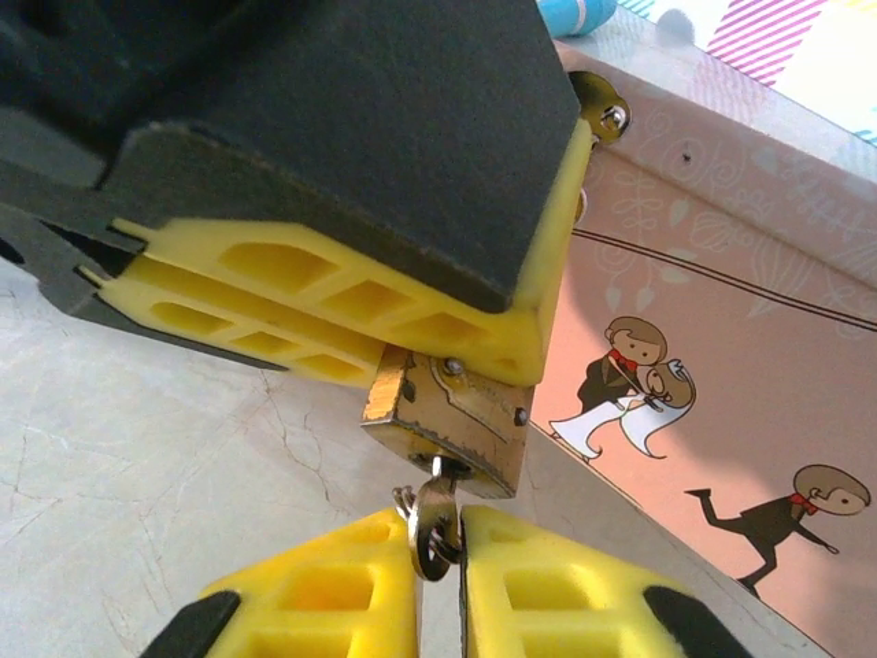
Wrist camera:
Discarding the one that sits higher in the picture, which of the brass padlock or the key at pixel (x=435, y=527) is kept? the key
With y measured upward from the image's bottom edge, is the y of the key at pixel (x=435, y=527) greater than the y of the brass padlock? no
